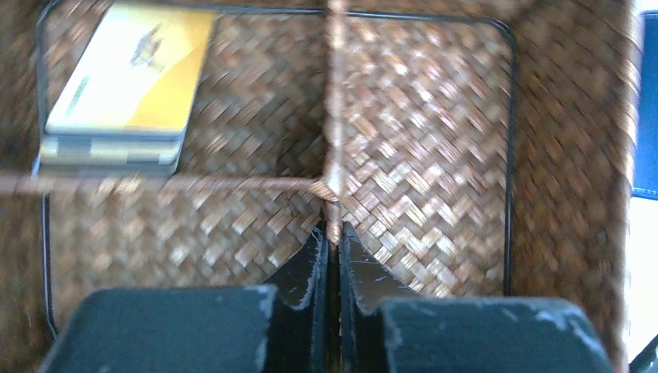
quick check: the surface at <162, 142> or the surface at <355, 250> closer to cam?
=> The surface at <355, 250>.
The surface at <624, 99> or the credit cards at pixel <124, 85>: which one is farther away from the camera?
=> The credit cards at pixel <124, 85>.
Camera-to-surface at <362, 177> range, in mm?
=> 189 mm.
Figure out whether the surface at <582, 166> or the surface at <415, 120> is nearer the camera.
=> The surface at <582, 166>.
